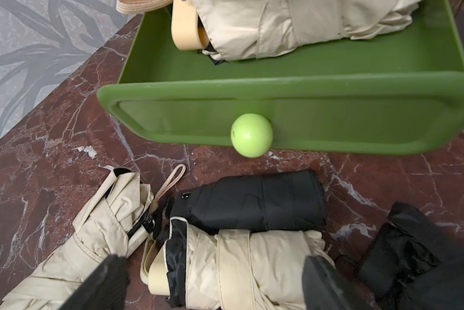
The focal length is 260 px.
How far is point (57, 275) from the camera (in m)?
0.256
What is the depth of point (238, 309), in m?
0.214
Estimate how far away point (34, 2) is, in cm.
55.1
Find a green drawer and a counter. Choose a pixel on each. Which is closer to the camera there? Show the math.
Green drawer: at (292, 107), depth ≈ 12.5 cm
Counter: at (453, 164), depth ≈ 26.7 cm
Compare the depths: 12.5 < 26.7
Closer to the camera: green drawer
